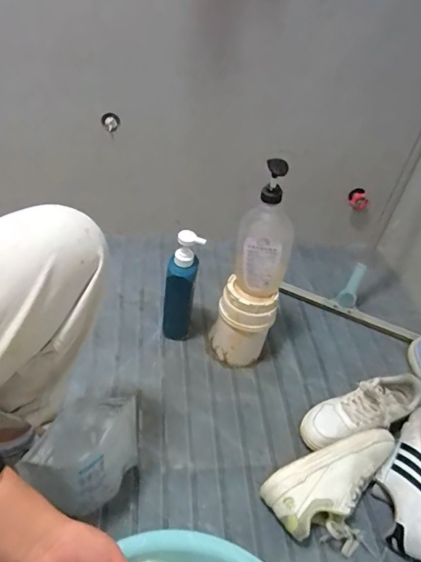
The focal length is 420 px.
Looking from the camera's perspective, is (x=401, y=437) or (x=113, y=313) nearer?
(x=401, y=437)

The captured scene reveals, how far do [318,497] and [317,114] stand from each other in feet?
2.850

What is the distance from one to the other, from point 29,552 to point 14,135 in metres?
0.927

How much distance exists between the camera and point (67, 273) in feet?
1.436

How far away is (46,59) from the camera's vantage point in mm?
904

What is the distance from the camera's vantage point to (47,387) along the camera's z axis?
521 mm

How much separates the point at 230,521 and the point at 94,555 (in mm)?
375

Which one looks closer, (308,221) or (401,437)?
(401,437)

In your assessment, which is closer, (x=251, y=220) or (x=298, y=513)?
(x=298, y=513)

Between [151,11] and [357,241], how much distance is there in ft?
2.592

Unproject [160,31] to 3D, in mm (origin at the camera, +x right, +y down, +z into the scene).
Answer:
(-94, -466, 785)

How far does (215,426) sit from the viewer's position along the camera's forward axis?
2.690 feet

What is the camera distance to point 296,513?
657mm

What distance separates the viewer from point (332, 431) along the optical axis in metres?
0.763

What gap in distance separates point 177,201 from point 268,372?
48.1 cm

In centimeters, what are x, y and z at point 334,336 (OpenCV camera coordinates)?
(28.1, 12.8, 98.9)

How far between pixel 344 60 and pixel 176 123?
380mm

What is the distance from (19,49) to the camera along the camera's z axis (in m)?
0.901

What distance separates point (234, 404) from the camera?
0.874 m

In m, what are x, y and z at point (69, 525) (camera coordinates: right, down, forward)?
(-0.128, 0.222, 0.378)

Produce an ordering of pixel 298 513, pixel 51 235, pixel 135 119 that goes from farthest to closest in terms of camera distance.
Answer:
pixel 135 119 > pixel 298 513 > pixel 51 235

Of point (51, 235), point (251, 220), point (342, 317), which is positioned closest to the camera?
point (51, 235)

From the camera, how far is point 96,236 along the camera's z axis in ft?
1.502
